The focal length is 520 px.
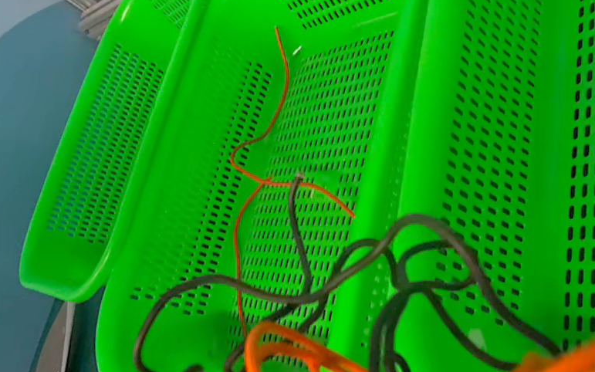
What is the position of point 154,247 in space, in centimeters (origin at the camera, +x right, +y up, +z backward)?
(-12.6, -5.1, -46.4)

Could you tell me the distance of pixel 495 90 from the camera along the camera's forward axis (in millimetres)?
297

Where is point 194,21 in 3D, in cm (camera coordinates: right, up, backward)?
(-9.8, 14.6, -51.1)

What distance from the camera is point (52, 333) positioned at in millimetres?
679

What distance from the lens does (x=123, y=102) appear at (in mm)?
713

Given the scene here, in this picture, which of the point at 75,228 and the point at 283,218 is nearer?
the point at 283,218

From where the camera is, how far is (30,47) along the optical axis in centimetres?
82.0

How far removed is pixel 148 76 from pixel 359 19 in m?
0.36

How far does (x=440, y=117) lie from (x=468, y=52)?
46 mm

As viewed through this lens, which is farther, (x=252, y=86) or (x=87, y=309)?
(x=87, y=309)

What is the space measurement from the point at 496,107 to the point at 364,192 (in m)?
0.09

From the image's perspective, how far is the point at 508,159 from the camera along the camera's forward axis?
0.29 meters

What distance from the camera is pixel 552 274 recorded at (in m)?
0.28

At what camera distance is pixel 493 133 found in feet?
0.95

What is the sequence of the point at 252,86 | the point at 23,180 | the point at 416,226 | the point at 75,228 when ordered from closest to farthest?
the point at 416,226, the point at 252,86, the point at 75,228, the point at 23,180

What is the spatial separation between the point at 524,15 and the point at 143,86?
537 mm

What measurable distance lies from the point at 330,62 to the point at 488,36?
22.3 cm

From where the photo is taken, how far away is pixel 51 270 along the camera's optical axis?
0.60 metres

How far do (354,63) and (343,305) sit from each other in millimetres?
275

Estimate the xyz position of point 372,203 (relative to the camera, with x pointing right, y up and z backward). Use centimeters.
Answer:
(4.0, -0.9, -27.3)

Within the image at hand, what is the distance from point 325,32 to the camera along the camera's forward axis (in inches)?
20.50

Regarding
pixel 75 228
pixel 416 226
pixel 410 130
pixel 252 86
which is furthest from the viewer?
pixel 75 228
